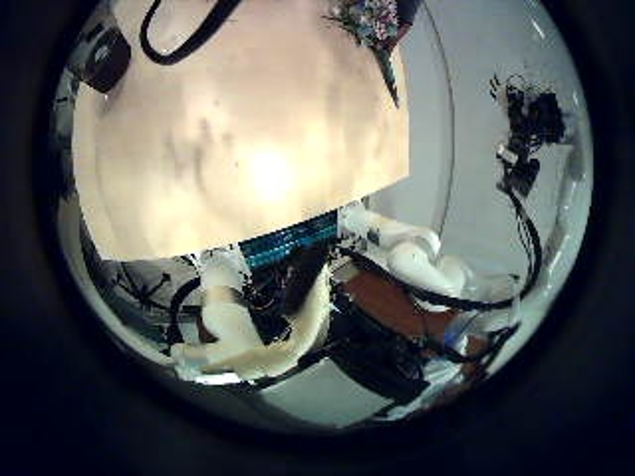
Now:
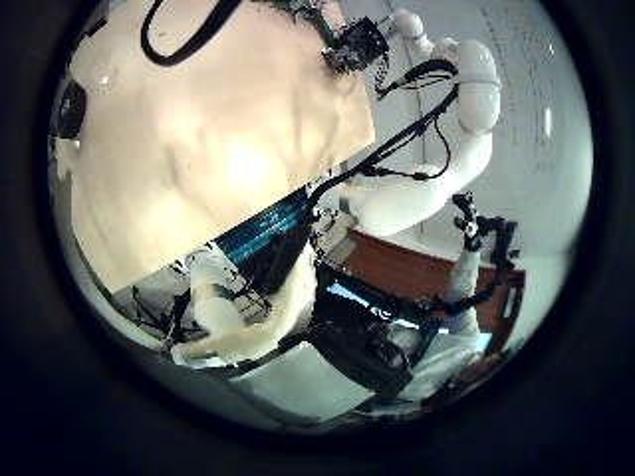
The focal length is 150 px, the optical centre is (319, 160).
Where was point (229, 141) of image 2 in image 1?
[279, 153]
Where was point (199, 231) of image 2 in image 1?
[227, 232]
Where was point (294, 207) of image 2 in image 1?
[320, 227]
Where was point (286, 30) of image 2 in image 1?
[348, 54]
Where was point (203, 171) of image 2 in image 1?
[247, 176]
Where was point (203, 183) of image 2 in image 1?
[244, 188]
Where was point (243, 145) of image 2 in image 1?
[291, 159]
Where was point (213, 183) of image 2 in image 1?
[254, 190]
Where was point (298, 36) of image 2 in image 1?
[357, 62]
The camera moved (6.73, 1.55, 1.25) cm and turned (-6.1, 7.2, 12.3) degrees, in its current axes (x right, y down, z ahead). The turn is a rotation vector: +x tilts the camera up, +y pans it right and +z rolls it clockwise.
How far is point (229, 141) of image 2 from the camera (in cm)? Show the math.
In image 1: (279, 153)
Lens distortion: too large to triangulate
Depth by eye ~ 30.6 cm
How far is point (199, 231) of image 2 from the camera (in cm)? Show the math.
In image 1: (227, 232)
Lens distortion: too large to triangulate
Depth by eye ~ 25.8 cm
